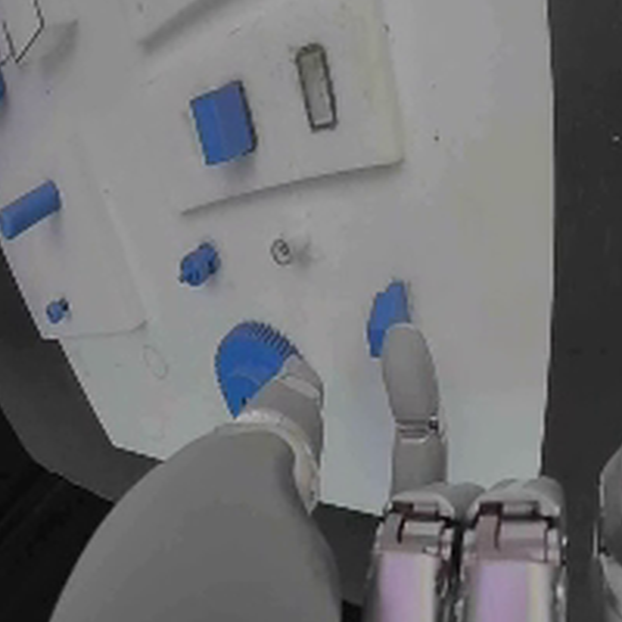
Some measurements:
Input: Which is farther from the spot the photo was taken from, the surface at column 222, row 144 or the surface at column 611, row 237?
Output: the surface at column 222, row 144
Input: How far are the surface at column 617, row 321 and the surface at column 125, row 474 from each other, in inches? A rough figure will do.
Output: 18in
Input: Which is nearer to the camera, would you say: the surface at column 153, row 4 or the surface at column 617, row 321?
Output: the surface at column 617, row 321
